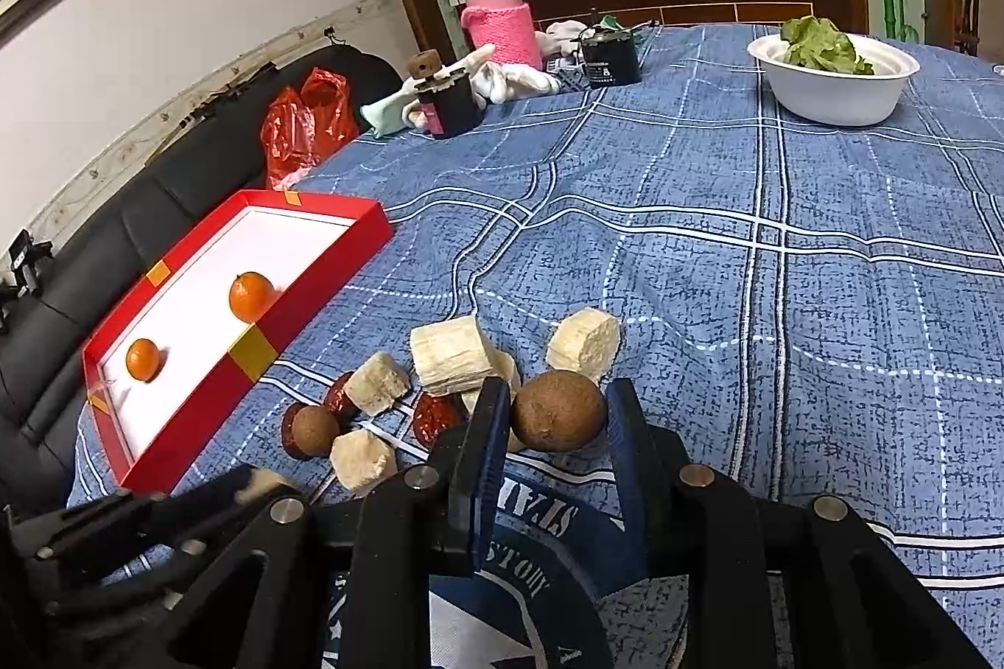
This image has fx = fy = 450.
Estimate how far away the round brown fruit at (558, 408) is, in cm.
12.1
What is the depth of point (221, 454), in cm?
17.9
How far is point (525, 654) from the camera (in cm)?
9.4
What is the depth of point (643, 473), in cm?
8.1
